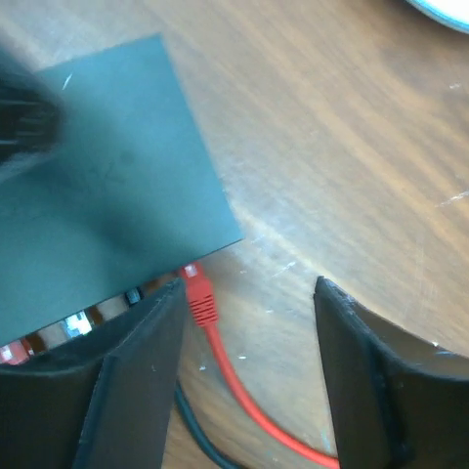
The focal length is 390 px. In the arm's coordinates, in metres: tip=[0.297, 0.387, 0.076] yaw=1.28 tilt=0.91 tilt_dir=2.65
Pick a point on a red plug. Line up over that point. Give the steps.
Red plug: pixel (196, 294)
Where the gripper would land: (222, 274)
Offset right in the image ≈ -0.015 m
Offset up in the image ≈ -0.008 m
Image right, in the arm's axes = (cos(yaw), sin(yaw)) = (cos(1.28), sin(1.28)) = (0.287, 0.958)
Image up, in the arm's axes = (-sin(yaw), cos(yaw)) = (-0.958, 0.287)
Move = offset right × image right + offset up × image up = -0.015 × (0.287, 0.958) + (-0.008) × (-0.958, 0.287) = (0.003, -0.017) m
New position = tip + move = (0.297, 0.387) + (0.003, -0.017) = (0.300, 0.370) m
Distance to move = √(0.003² + (-0.017)²) = 0.017 m
Lined up before moving (within 0.02 m)? 0.017 < 0.02, so yes
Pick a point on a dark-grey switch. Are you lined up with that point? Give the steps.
Dark-grey switch: pixel (79, 245)
Where the gripper would land: (222, 274)
Offset right in the image ≈ -0.066 m
Offset up in the image ≈ 0.016 m
Image right, in the arm's axes = (cos(yaw), sin(yaw)) = (cos(1.28), sin(1.28)) = (0.287, 0.958)
Image up, in the arm's axes = (-sin(yaw), cos(yaw)) = (-0.958, 0.287)
Move = offset right × image right + offset up × image up = -0.066 × (0.287, 0.958) + 0.016 × (-0.958, 0.287) = (-0.034, -0.059) m
New position = tip + move = (0.297, 0.387) + (-0.034, -0.059) = (0.263, 0.328) m
Distance to move = √((-0.034)² + (-0.059)²) = 0.068 m
Lined up (within 0.02 m)? 0.068 ≥ 0.02, so no
